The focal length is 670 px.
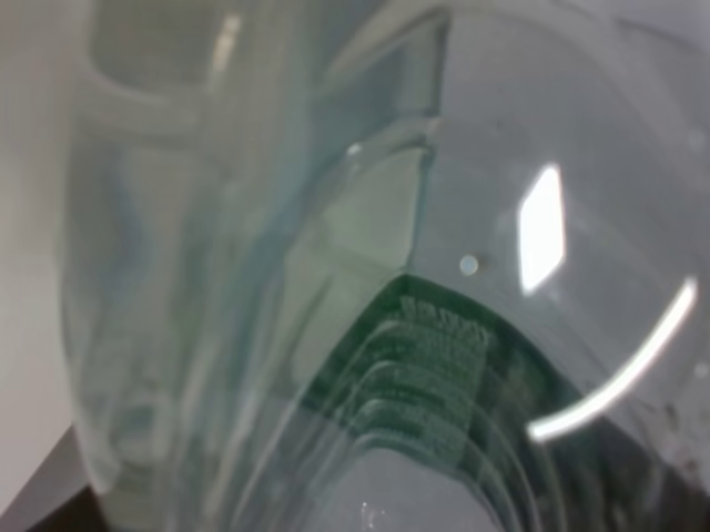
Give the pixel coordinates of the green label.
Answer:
(444, 378)

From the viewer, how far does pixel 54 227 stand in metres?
0.276

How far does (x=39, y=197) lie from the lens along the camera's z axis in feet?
0.845

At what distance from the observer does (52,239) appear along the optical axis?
0.277 metres

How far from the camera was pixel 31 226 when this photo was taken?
0.259m

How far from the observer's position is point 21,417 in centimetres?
29.7
